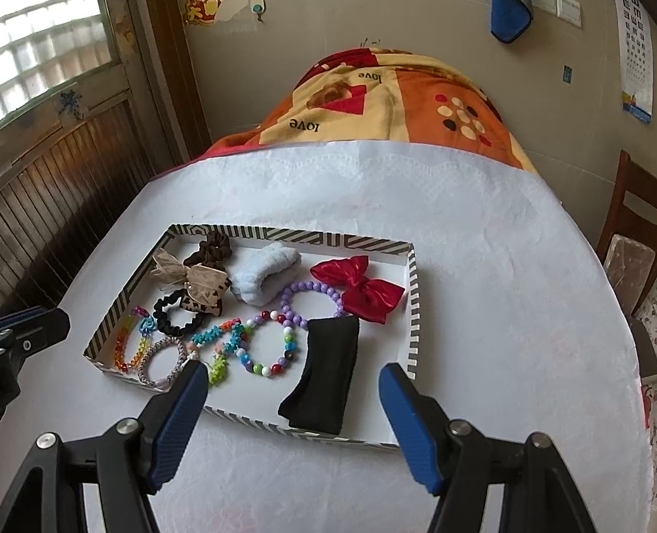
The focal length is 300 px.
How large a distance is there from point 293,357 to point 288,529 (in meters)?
0.16

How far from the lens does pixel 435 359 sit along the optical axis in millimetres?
276

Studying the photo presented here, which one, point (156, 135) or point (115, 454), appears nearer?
point (115, 454)

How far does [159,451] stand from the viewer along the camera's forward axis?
0.06 meters

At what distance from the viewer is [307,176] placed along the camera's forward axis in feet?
1.47

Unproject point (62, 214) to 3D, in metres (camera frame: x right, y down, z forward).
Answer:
(-0.500, -0.114, 0.402)

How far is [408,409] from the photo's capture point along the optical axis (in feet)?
0.29

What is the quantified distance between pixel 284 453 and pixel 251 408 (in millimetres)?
52

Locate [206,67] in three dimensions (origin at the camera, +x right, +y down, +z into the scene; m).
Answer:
(-0.313, -0.563, 0.653)

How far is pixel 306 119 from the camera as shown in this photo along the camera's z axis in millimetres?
500

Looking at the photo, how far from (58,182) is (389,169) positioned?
594 millimetres

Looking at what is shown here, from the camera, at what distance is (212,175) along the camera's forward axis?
0.47 metres

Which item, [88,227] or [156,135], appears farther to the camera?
[156,135]

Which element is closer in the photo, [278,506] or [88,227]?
[278,506]

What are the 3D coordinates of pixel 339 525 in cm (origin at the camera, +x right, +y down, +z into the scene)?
(1.6, 20.0, 17.0)

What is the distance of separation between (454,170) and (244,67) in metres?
0.60

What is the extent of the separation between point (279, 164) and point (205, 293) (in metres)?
0.26

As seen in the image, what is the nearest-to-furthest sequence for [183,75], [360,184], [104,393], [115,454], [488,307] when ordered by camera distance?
[115,454]
[104,393]
[488,307]
[360,184]
[183,75]

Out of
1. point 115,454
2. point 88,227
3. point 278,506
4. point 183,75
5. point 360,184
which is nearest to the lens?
point 115,454

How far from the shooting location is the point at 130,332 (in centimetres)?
29.4

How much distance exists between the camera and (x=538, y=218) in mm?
404

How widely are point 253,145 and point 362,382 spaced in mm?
424

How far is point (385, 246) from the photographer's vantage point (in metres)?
0.35
